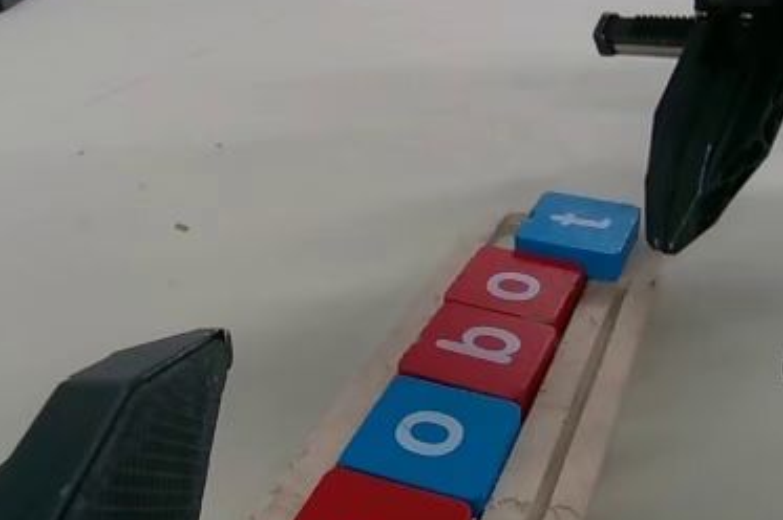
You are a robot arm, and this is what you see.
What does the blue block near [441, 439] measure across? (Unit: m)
~0.030 m.
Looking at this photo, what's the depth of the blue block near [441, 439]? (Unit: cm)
~16.5 cm.
